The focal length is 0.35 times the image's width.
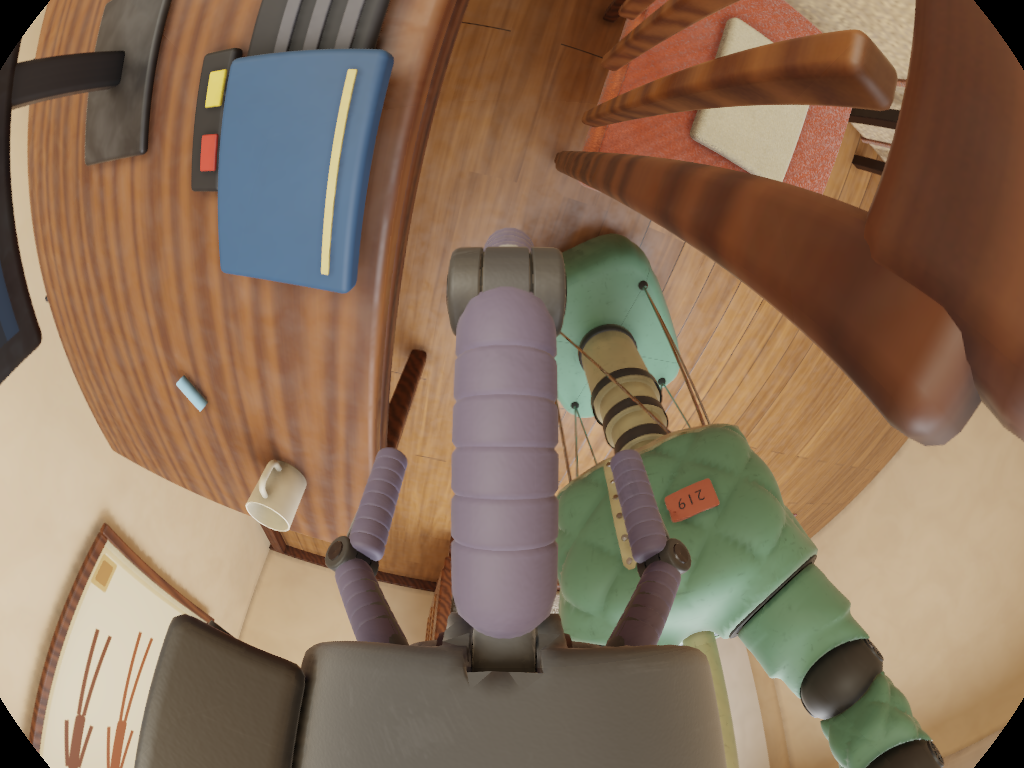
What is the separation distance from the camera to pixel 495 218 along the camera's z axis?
0.985 meters

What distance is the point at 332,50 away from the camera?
6.68 inches

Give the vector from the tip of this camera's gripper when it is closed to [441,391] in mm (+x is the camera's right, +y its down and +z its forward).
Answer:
(-269, 21, 1237)

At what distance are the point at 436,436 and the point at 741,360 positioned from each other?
4.342 ft

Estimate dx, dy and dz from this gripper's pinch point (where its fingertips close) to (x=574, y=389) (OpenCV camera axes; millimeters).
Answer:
(195, 9, 979)

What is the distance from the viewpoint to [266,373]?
1.356 ft

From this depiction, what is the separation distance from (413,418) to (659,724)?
1493mm

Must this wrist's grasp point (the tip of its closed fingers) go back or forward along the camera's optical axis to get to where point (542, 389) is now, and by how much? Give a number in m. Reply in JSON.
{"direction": "back", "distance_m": 0.090}

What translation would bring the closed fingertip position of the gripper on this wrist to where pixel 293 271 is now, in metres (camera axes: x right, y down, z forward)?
(-0.201, -0.112, 0.150)

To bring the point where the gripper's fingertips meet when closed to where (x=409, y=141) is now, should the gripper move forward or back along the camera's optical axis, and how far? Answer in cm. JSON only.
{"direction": "forward", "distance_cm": 13.6}

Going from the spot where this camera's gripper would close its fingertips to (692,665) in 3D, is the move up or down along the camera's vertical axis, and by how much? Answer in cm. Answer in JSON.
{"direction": "down", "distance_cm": 3.3}

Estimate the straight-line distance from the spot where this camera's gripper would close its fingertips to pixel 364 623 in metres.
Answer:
0.088

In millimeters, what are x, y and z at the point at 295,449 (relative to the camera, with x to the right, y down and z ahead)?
(-347, 105, 502)

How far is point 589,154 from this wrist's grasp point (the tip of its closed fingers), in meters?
0.282

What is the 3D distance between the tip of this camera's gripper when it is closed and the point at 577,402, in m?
1.030

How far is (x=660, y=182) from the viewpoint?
0.460 ft

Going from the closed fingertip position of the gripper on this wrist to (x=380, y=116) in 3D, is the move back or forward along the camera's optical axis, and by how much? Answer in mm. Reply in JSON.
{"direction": "forward", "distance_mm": 92}

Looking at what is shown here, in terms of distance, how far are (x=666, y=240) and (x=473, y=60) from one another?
2.586 ft

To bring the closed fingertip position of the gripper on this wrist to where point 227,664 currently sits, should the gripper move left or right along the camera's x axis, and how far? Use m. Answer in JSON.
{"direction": "left", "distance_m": 0.037}

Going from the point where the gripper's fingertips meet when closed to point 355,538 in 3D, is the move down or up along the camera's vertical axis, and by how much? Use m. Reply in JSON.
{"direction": "down", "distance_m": 0.045}
